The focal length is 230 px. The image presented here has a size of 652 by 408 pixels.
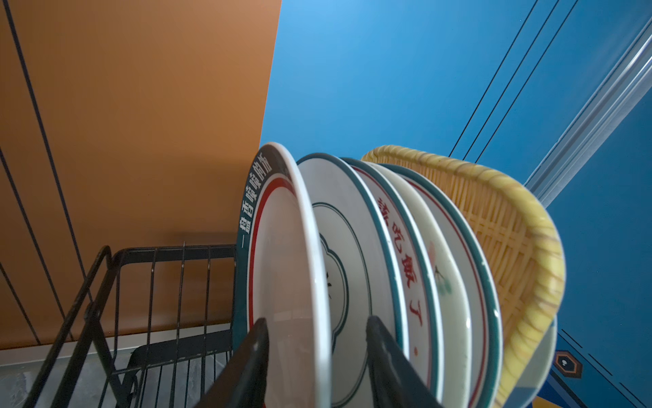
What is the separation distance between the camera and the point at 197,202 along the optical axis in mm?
305

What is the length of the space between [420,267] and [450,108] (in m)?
0.330

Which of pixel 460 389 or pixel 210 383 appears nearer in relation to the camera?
pixel 460 389

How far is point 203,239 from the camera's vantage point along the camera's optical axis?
1.112 ft

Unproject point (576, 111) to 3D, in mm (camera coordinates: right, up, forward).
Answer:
(492, 156, 436)

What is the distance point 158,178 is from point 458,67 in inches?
16.35

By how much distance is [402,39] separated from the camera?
274 mm

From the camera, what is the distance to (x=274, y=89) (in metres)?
0.262

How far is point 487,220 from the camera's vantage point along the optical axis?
0.149 metres

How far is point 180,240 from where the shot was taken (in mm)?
328

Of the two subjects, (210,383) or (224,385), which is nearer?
(224,385)

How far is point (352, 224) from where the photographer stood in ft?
0.429

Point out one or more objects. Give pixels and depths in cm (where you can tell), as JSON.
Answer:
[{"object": "outermost plate", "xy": [278, 254]}, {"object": "yellow woven plate", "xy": [494, 230], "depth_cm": 14.6}]

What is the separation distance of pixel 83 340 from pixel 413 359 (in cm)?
20.9

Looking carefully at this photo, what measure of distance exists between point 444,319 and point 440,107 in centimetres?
31.8

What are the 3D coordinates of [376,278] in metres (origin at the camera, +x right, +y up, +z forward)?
(0.028, -0.035, 0.109)

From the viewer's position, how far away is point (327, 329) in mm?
75

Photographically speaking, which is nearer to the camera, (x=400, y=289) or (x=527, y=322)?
(x=400, y=289)
